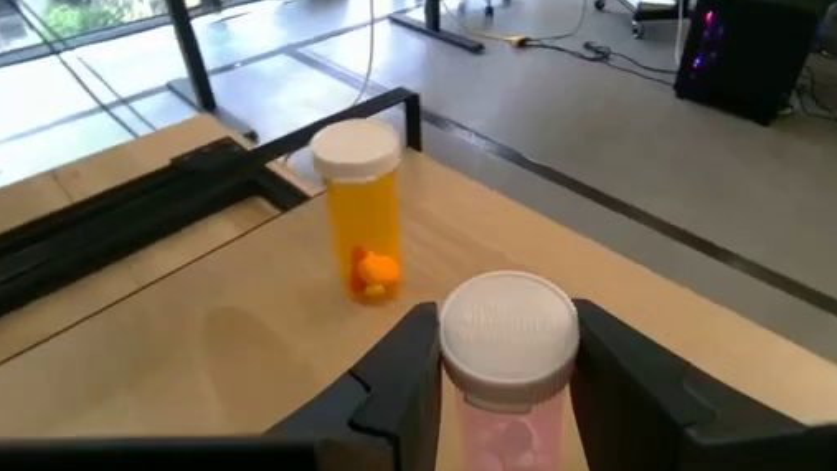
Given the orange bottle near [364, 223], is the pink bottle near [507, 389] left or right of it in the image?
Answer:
right
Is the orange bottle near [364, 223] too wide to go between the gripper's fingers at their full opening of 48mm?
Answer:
no
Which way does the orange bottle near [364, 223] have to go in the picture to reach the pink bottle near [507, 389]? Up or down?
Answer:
down
